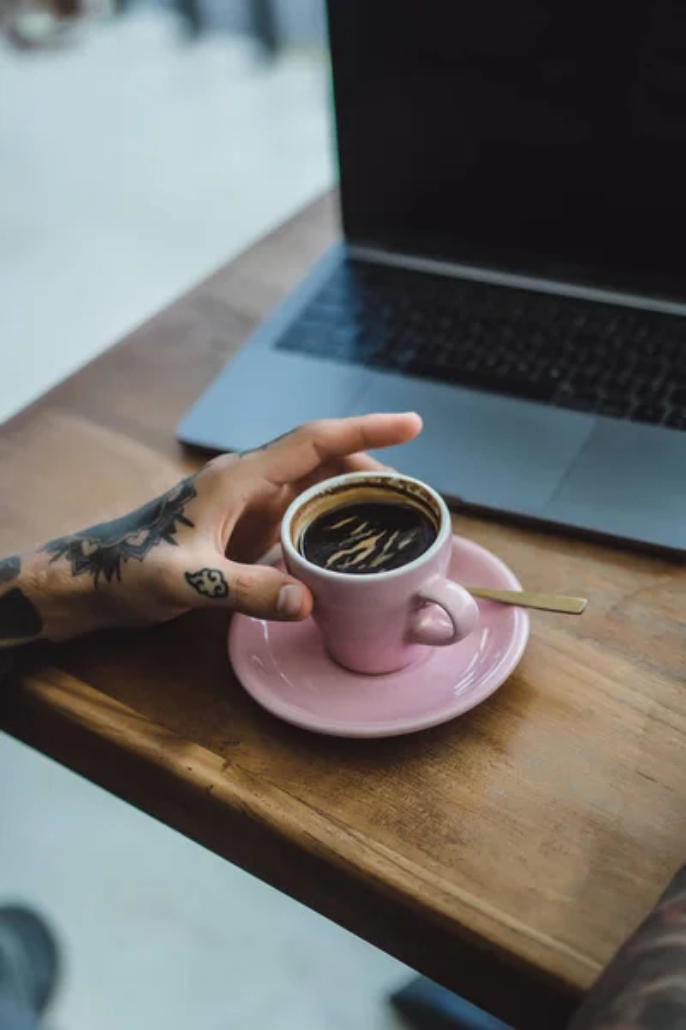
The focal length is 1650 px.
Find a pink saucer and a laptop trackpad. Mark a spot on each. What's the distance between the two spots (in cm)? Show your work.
Pink saucer: pixel (390, 696), depth ≈ 78.5 cm
Laptop trackpad: pixel (481, 442), depth ≈ 93.1 cm
Difference across the image ≈ 13.9 cm
Depth difference = 93.1 - 78.5 = 14.6 cm
Distance = √(difference across the image² + depth difference²) = √(13.9² + 14.6²) = 20.2 cm
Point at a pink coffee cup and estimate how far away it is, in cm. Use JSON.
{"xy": [381, 596], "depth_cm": 75.7}
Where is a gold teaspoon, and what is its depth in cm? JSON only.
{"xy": [532, 599], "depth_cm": 80.3}
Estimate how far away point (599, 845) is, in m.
0.72
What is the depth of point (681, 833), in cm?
72.2
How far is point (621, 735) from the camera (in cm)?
76.8
